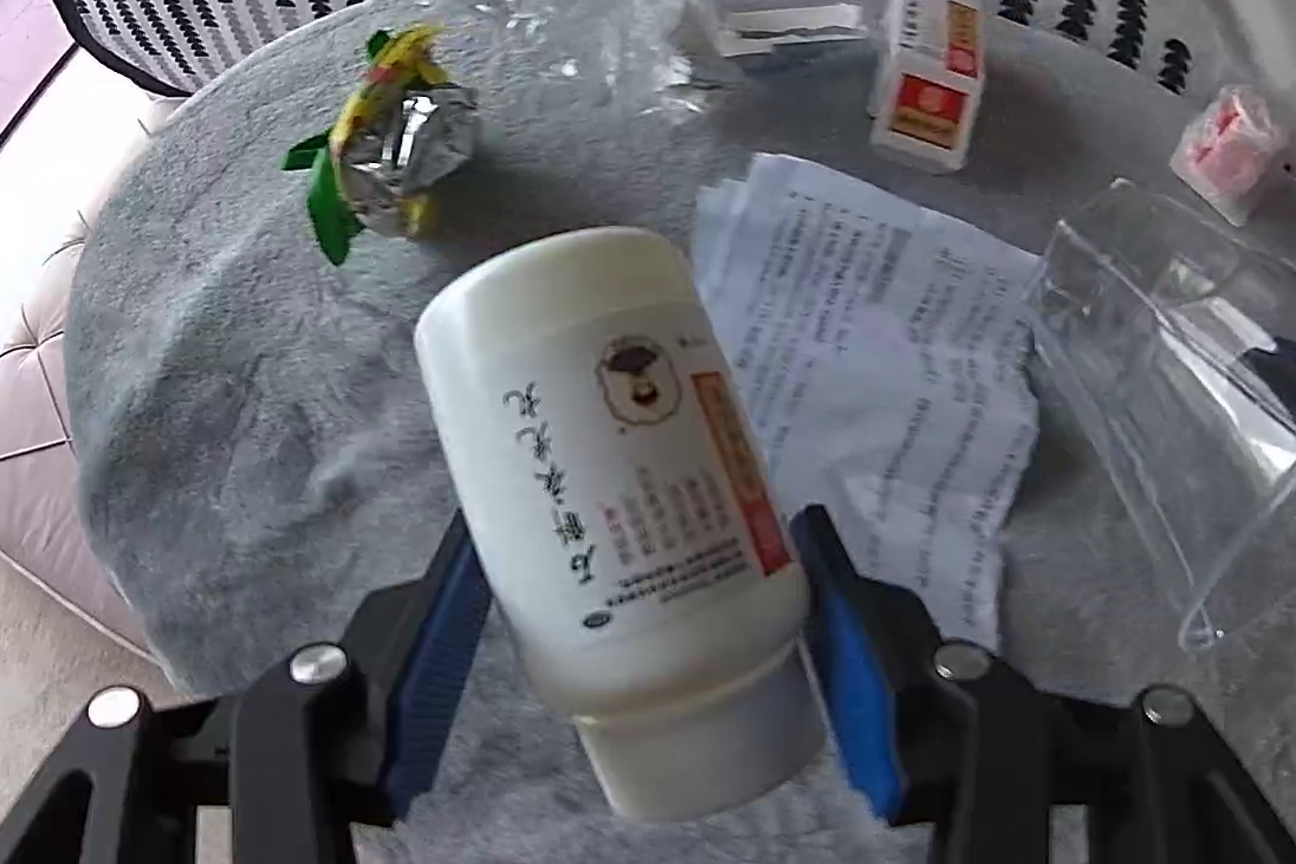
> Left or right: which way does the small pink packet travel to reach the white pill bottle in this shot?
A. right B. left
B. left
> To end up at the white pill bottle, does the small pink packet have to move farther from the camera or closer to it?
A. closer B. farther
A. closer
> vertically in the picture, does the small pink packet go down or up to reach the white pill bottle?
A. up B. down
B. down
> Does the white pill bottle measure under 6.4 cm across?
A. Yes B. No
A. Yes
